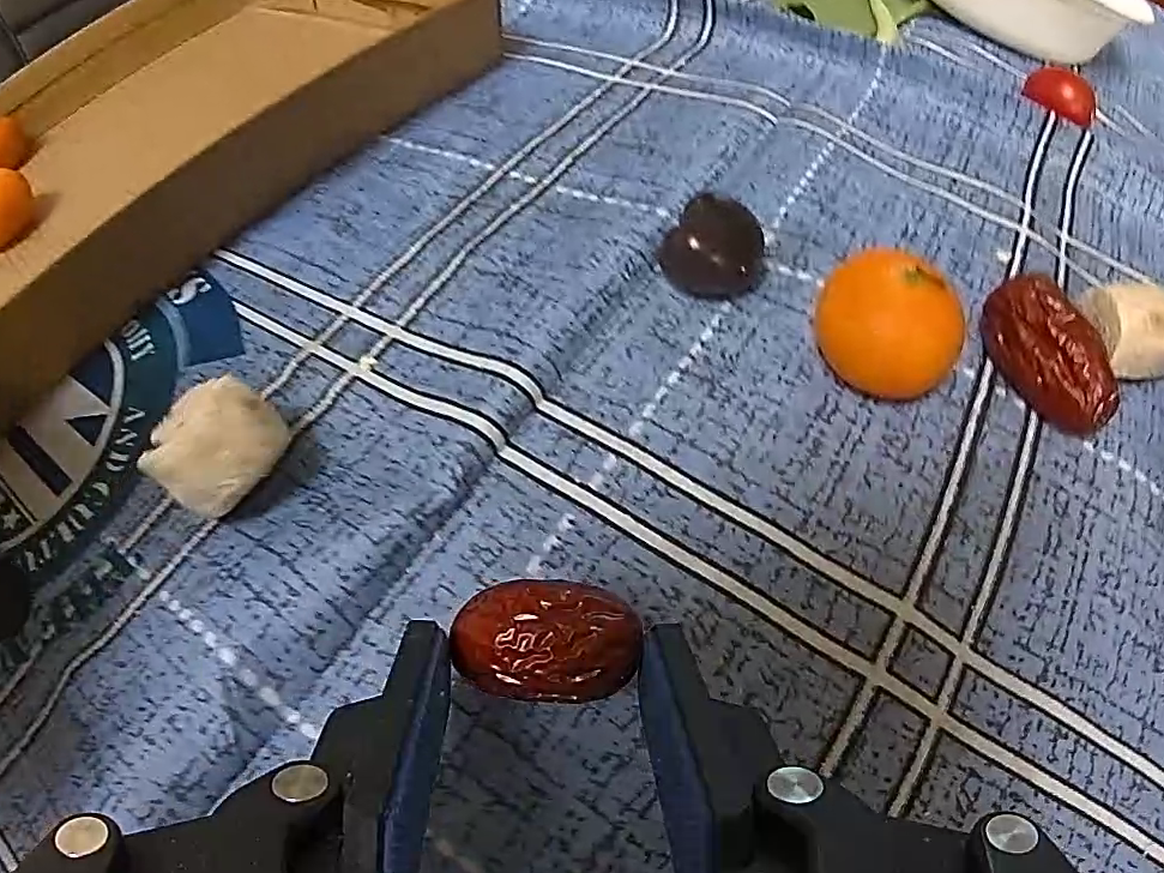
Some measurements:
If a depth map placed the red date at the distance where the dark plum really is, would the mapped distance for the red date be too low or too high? Too high
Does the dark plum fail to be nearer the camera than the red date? Yes
